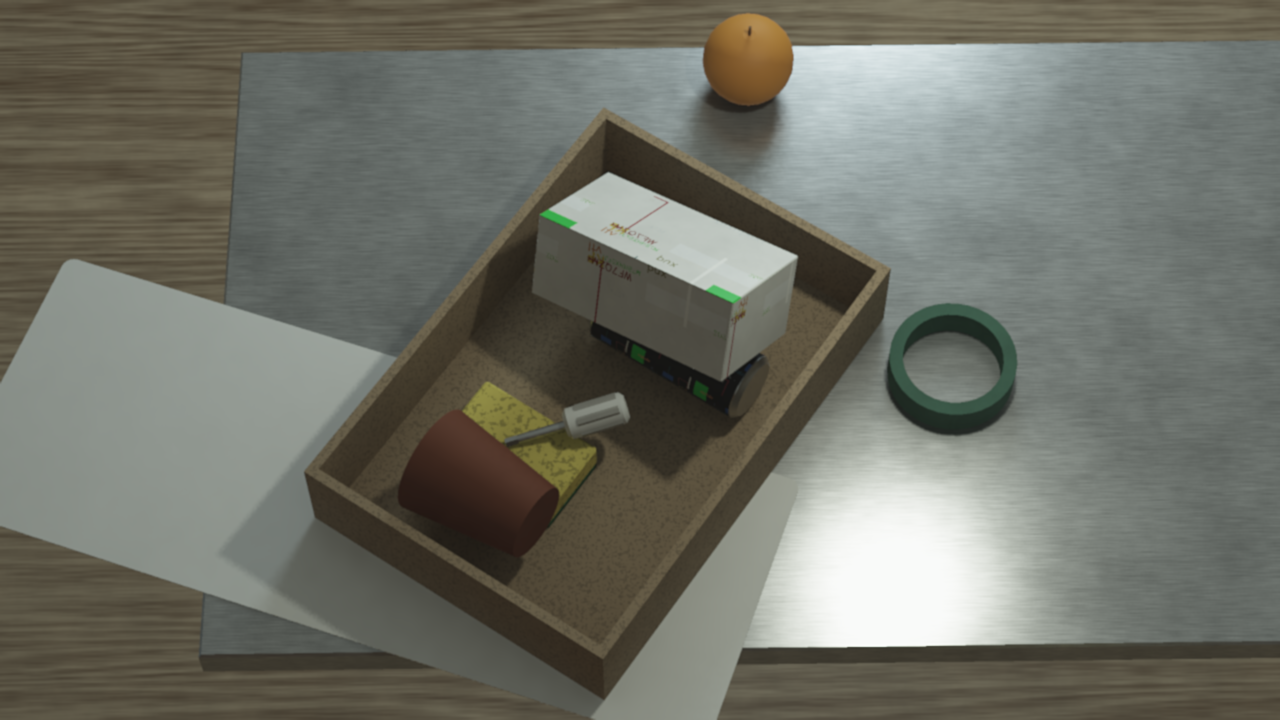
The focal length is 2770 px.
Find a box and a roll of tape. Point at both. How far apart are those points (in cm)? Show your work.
Box: pixel (664, 275), depth ≈ 198.0 cm
Roll of tape: pixel (960, 323), depth ≈ 212.0 cm
Difference across the image ≈ 23.0 cm
Depth difference = 212.0 - 198.0 = 14.0 cm
Total distance = √(difference across the image² + depth difference²) = √(23.0² + 14.0²) = 26.9 cm
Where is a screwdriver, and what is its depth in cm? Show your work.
Pixel: (582, 419)
Edges: (505, 443), (626, 406)
Apparent span = √((626 - 505)² + (443 - 406)²) = 127 px
Real span ≈ 9.5 cm
Distance = focal length · real span / apparent span = 2770 · 9.5 / 127 = 207.2 cm
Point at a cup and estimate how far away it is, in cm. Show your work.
Pixel: (477, 486)
Edges: (414, 450), (551, 518)
Apparent span = √((551 - 414)² + (518 - 450)²) = 153 px
Real span ≈ 11.1 cm
Distance = focal length · real span / apparent span = 2770 · 11.1 / 153 = 201.0 cm
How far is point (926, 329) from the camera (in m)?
2.122
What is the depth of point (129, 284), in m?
2.152
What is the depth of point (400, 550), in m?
1.995
